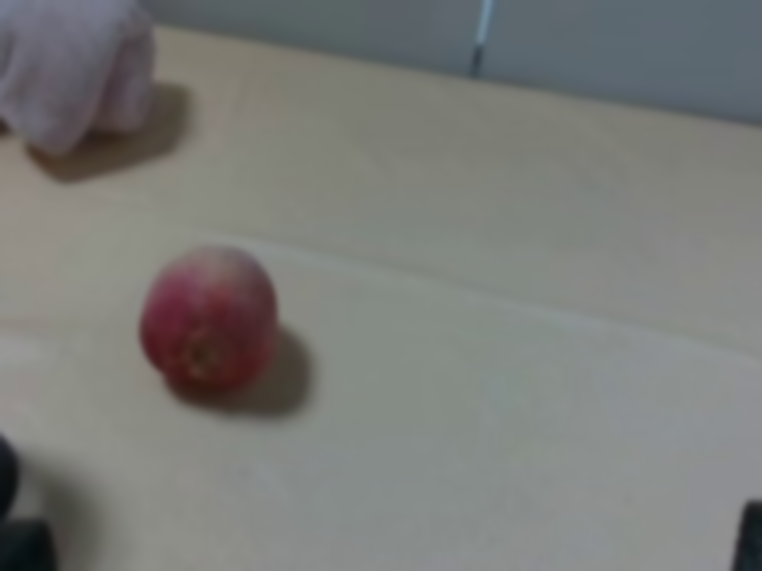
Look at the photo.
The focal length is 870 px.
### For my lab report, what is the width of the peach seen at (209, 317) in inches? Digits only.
2.6

